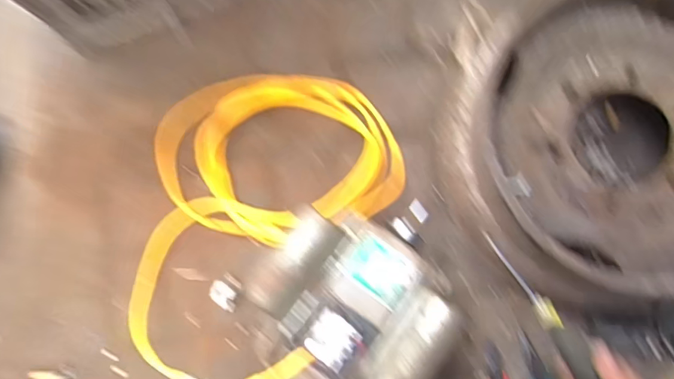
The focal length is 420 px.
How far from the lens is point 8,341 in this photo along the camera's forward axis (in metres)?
0.80

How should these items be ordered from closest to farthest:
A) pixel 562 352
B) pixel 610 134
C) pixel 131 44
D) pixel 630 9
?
pixel 562 352
pixel 630 9
pixel 610 134
pixel 131 44

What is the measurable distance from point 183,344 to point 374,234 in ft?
1.14

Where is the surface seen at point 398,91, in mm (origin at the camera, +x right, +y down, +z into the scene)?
(98, -151, 650)

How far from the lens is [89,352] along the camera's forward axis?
0.64 m

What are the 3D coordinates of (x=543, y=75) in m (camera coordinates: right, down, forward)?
(0.270, -0.148, 0.518)

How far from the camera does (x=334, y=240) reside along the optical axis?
44.2cm

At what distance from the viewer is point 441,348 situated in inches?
15.93

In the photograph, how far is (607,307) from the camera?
49.2cm

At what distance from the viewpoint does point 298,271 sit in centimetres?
43.3

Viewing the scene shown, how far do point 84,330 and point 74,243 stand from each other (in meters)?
0.13

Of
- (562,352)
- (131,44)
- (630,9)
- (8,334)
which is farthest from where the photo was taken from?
(8,334)

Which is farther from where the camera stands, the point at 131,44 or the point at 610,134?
the point at 131,44

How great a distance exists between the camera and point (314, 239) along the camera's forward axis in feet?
1.43

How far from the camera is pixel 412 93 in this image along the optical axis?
643 millimetres

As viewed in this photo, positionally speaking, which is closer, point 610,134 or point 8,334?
point 610,134

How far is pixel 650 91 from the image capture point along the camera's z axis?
1.706ft

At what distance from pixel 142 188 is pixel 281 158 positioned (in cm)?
20.4

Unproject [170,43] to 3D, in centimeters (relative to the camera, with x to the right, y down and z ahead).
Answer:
(-25.2, -22.5, 70.0)

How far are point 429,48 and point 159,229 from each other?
1.593ft

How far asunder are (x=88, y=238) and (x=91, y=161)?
0.11m

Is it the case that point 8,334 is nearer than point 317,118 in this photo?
No

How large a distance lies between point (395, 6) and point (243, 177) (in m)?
0.36
